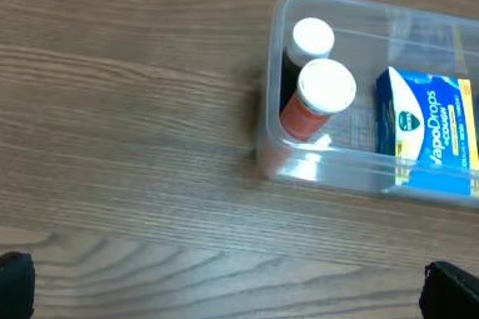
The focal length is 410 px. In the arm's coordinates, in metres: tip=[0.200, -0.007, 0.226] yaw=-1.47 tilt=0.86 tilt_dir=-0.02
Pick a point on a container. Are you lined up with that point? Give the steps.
Container: pixel (388, 35)
Where the gripper would land if it went straight down: (178, 292)
Error right in the image ~ 0.161 m
Error up in the image ~ 0.202 m
Image right, in the arm's axes = (cos(yaw), sin(yaw)) = (cos(-1.47), sin(-1.47)) = (0.101, -0.995)
Image up, in the arm's axes = (-sin(yaw), cos(yaw)) = (0.995, 0.101)
Move = error right * image right + error up * image up = 0.161 * (0.101, -0.995) + 0.202 * (0.995, 0.101) = (0.217, -0.140) m
Goal = tip + move = (0.200, -0.007) + (0.217, -0.140) = (0.417, -0.147) m
Distance to move = sqrt(0.217**2 + (-0.140)**2) = 0.258 m
Lined up (within 0.02 m)? 0.258 >= 0.02, so no
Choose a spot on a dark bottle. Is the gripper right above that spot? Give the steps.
Dark bottle: pixel (309, 45)
Where the gripper would land if it went straight down: (178, 292)
Error right in the image ~ 0.074 m
Error up in the image ~ 0.153 m
Image right, in the arm's axes = (cos(yaw), sin(yaw)) = (cos(-1.47), sin(-1.47)) = (0.101, -0.995)
Image up, in the arm's axes = (-sin(yaw), cos(yaw)) = (0.995, 0.101)
Move = error right * image right + error up * image up = 0.074 * (0.101, -0.995) + 0.153 * (0.995, 0.101) = (0.160, -0.058) m
Goal = tip + move = (0.200, -0.007) + (0.160, -0.058) = (0.360, -0.065) m
Distance to move = sqrt(0.160**2 + (-0.058)**2) = 0.170 m
Lined up (within 0.02 m)? 0.170 >= 0.02, so no
